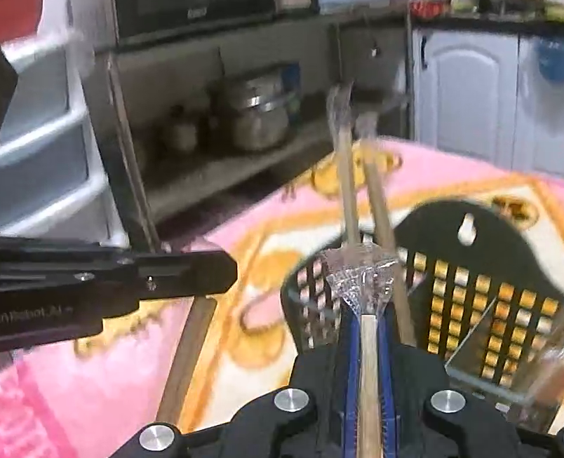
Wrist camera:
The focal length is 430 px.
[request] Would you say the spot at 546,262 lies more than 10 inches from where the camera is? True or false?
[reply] true
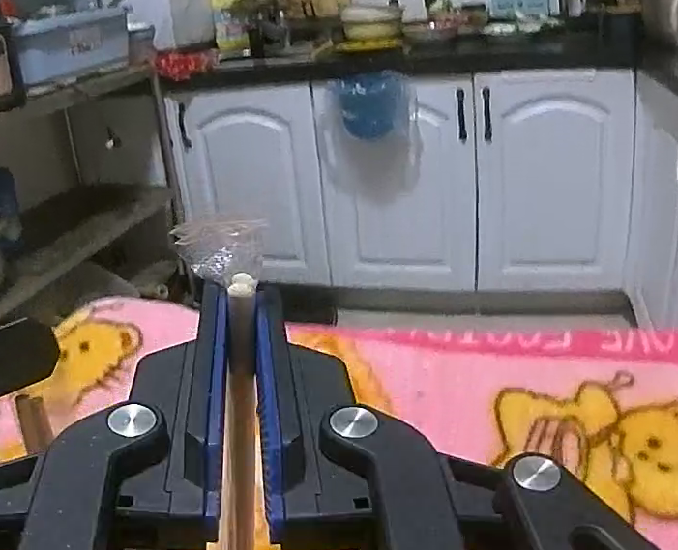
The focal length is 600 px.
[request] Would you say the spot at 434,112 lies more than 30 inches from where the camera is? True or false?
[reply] true
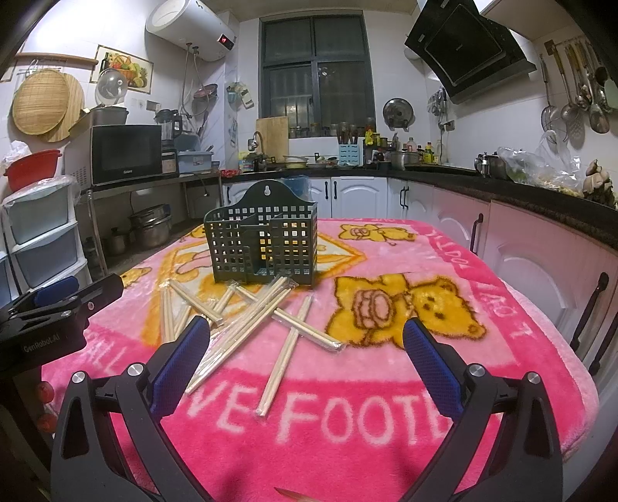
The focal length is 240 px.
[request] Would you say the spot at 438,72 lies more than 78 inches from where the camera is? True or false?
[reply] false
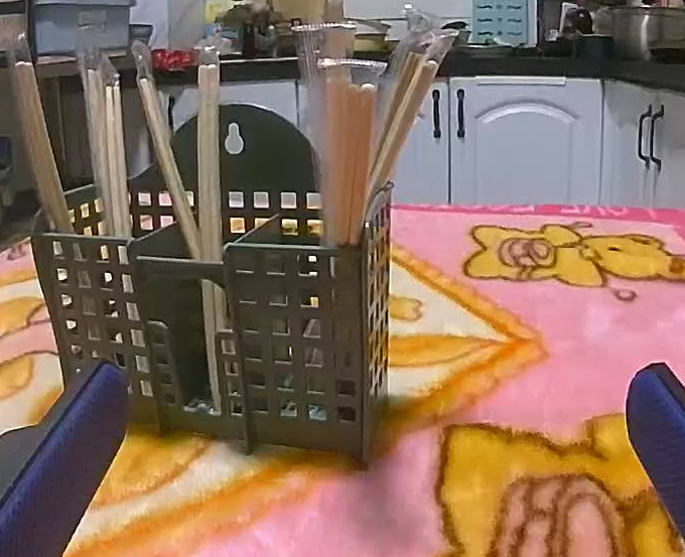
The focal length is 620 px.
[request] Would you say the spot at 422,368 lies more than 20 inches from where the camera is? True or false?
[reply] false
